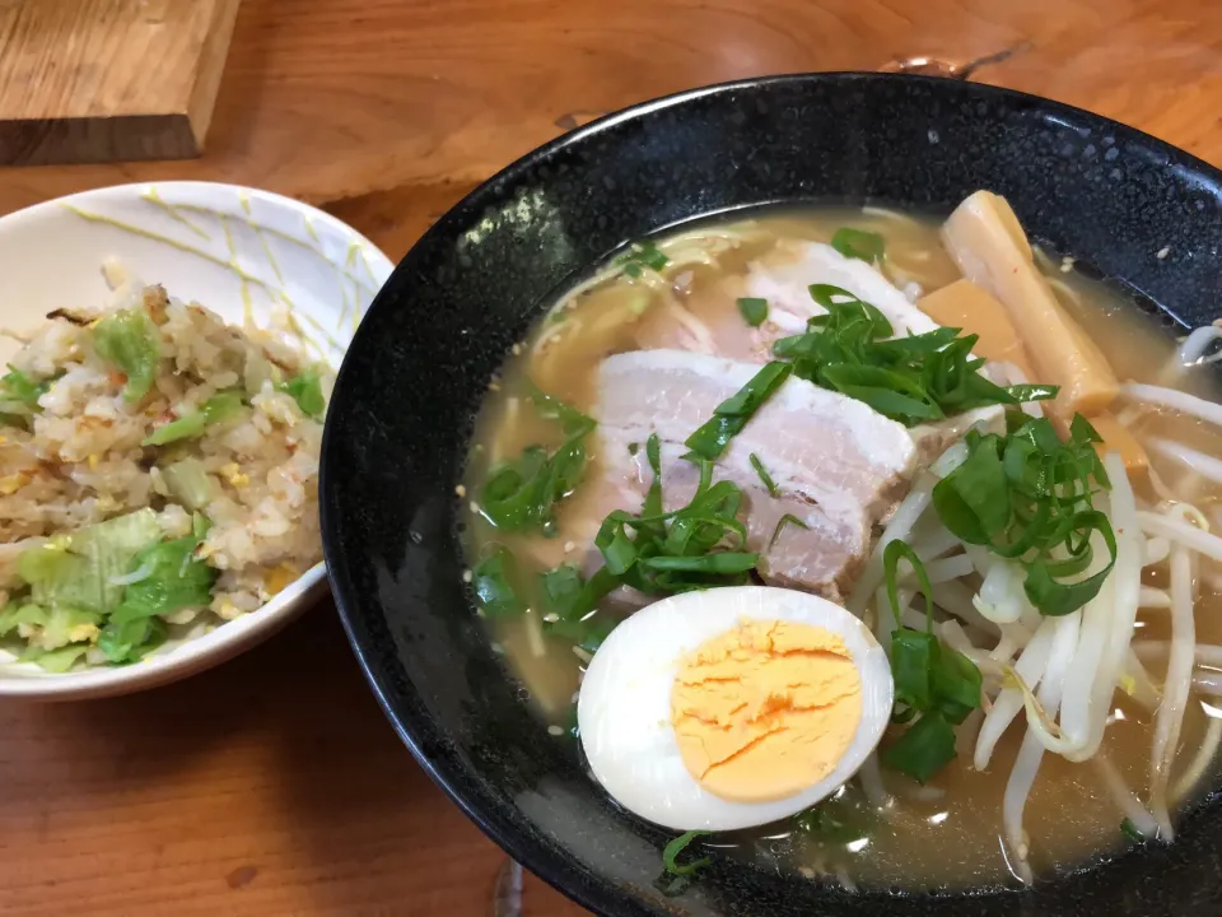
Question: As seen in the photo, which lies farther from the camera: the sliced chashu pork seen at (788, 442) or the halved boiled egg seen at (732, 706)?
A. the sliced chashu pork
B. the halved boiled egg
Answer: A

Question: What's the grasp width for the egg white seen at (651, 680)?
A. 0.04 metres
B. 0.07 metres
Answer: A

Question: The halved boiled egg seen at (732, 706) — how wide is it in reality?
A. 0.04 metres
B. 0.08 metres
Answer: A

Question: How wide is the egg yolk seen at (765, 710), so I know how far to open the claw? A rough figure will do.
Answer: 0.03 metres

